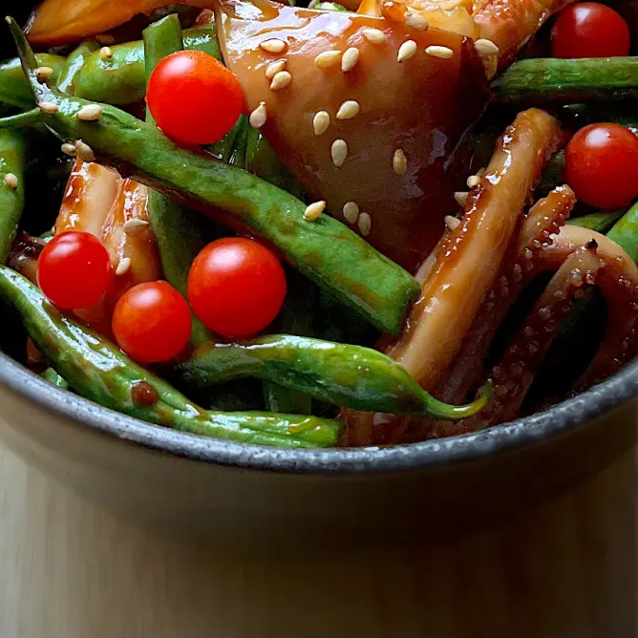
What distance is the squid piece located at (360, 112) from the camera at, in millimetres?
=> The depth is 260 mm.
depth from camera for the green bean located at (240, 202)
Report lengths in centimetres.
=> Its depth is about 26 cm.
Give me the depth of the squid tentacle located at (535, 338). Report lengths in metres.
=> Estimated at 0.26 m.
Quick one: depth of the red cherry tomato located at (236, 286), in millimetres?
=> I'd say 248 mm.
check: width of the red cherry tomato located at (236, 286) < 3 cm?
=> yes
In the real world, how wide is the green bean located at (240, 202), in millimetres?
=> Probably around 8 mm.
